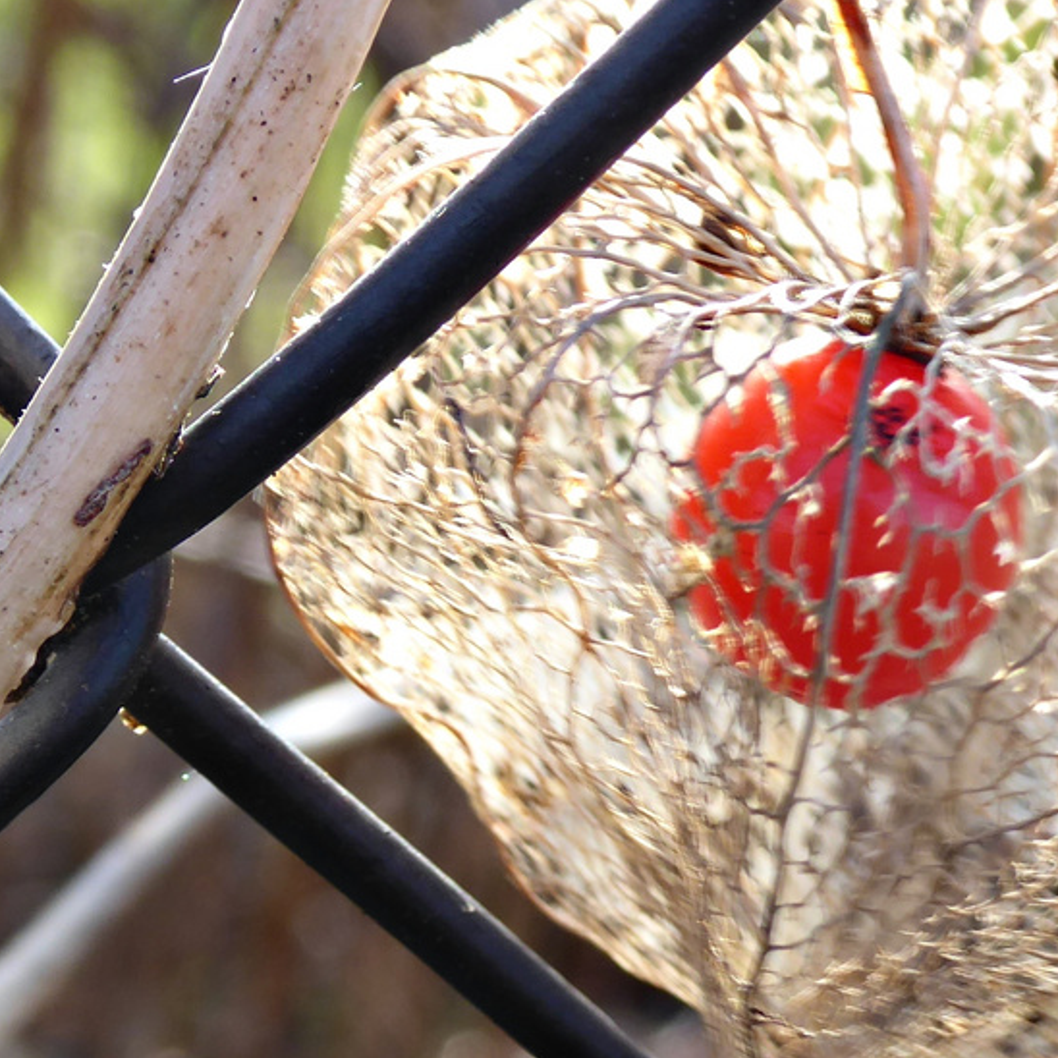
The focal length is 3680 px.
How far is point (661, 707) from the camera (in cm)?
13.5
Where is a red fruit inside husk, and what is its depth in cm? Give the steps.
Position in the image: (883, 506)
Edges: (829, 703), (879, 360)
Apparent span = sqrt((879 - 829)**2 + (703 - 360)**2) = 347 px
Physical span ~ 1.3 cm
Distance from the camera = focal length * physical span / apparent span = 3680 * 1.3 / 347 = 13.8 cm
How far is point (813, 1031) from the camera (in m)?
0.139
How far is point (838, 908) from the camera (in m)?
0.136
